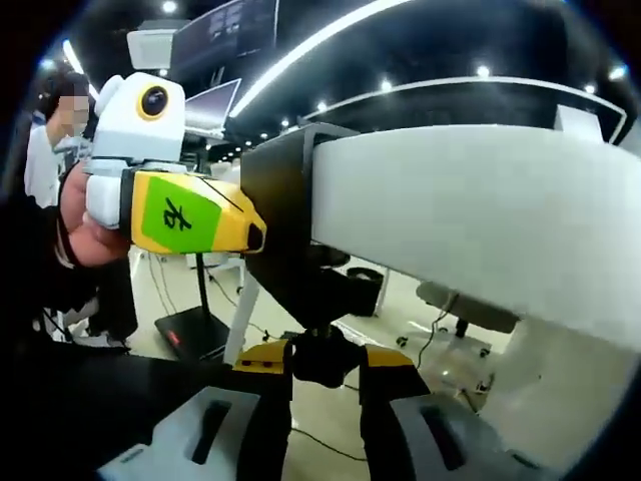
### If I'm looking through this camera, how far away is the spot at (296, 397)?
Around 661 millimeters.

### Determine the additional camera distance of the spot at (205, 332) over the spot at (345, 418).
Looks like 255 millimeters.

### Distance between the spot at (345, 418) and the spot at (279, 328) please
Roughly 666 millimeters in a straight line.

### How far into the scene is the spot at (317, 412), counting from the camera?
Around 596 millimeters.

